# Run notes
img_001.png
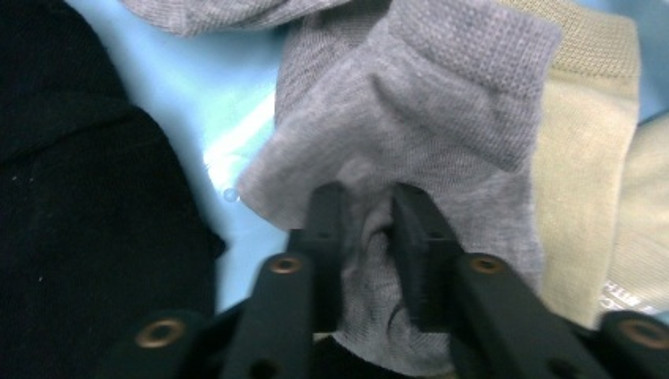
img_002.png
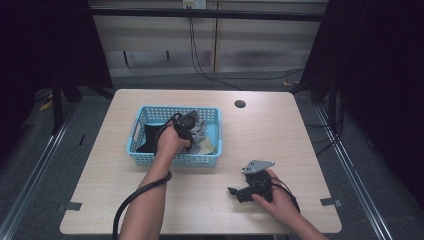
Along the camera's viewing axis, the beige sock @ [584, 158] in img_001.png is 97mm out.
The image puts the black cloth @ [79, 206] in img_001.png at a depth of 95mm.
